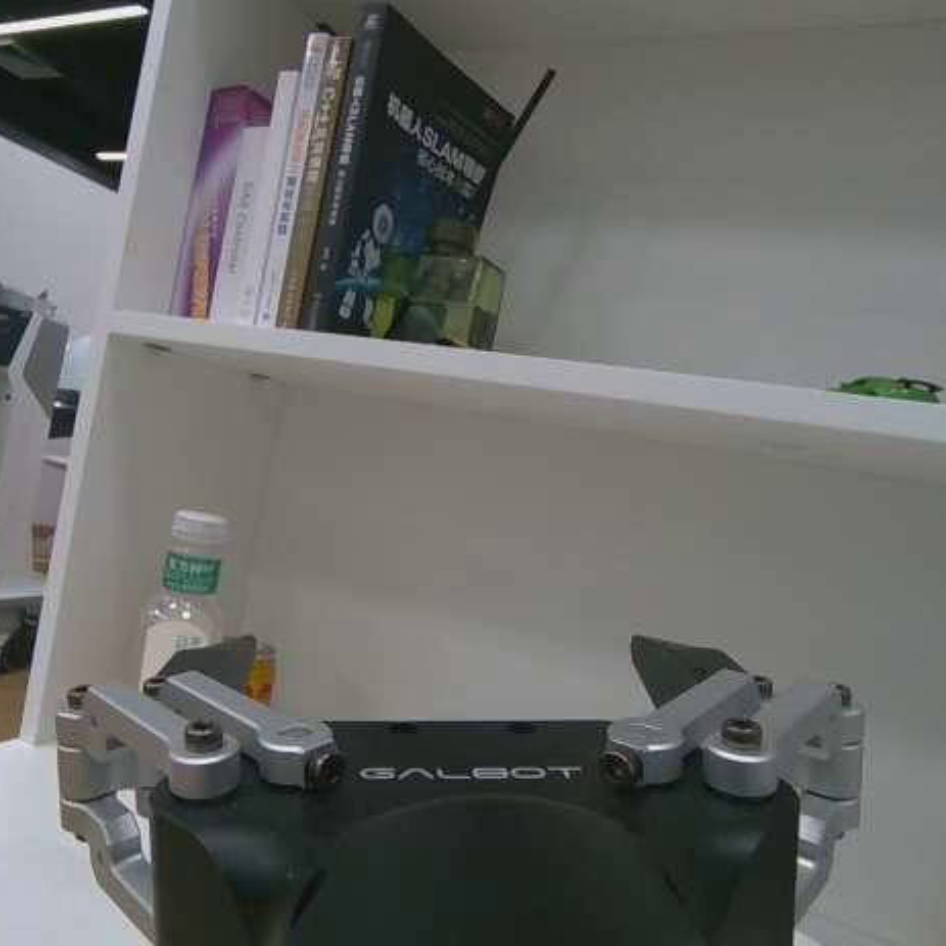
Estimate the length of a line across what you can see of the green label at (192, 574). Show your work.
Physical size ≈ 3.8 cm
Edges: (165, 571), (217, 578)
Size in pixels = √((217 - 165)² + (578 - 571)²) = 52 px
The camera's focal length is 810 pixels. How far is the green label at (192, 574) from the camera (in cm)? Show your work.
Depth = focal length × physical size / size in pixels = 810 × 3.8 / 52 = 59.2 cm
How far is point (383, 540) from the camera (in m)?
0.765
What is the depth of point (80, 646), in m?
0.649
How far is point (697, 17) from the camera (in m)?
0.642
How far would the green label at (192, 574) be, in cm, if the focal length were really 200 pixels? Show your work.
Depth = focal length × physical size / size in pixels = 200 × 3.8 / 52 = 14.6 cm
